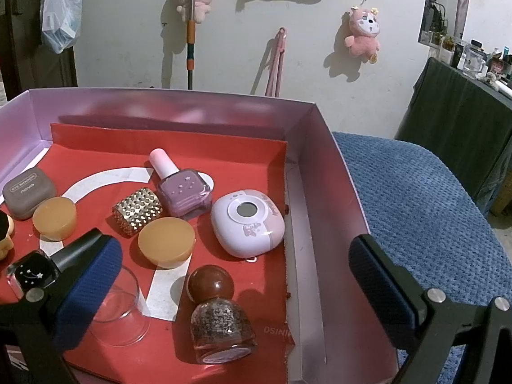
Would a stick that only spans the distance from the camera to the red liner be long enough to touch the lilac polish bottle at (182, 191) from the camera?
[A] no
[B] yes
[A]
The box at (342, 358) never gets reached by a sideways scan starting at the image centre if the scan goes which way, right or left?
[A] left
[B] right
[A]
Suppose the red liner gets nudged to the right in the picture; would it end up more centred?
[A] no
[B] yes
[B]
